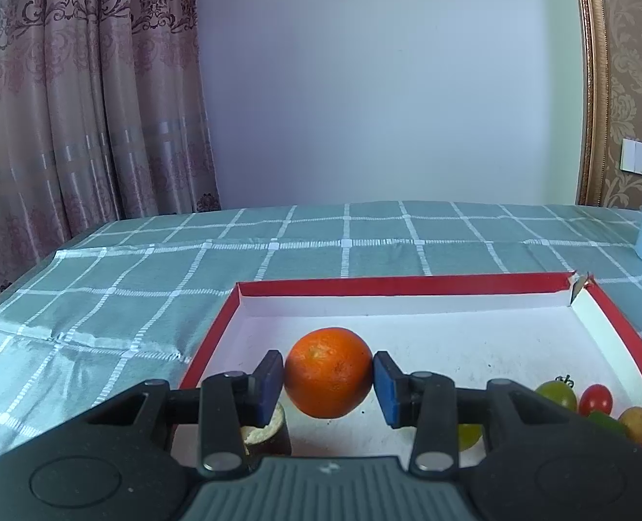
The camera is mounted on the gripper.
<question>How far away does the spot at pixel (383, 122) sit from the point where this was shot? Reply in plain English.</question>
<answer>The distance from the camera to the spot at pixel (383, 122) is 102.2 centimetres.</answer>
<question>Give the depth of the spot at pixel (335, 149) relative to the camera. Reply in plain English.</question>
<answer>The depth of the spot at pixel (335, 149) is 110.9 centimetres.</answer>
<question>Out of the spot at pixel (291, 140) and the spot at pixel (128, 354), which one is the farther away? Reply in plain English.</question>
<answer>Depth comparison of the spot at pixel (291, 140) and the spot at pixel (128, 354): the farther is the spot at pixel (291, 140).</answer>
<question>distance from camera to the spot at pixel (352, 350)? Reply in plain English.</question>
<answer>The camera sees the spot at pixel (352, 350) at a depth of 12.8 centimetres.</answer>
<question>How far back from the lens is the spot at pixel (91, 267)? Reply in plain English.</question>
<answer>From the viewpoint of this photo, the spot at pixel (91, 267) is 44.6 centimetres away.</answer>
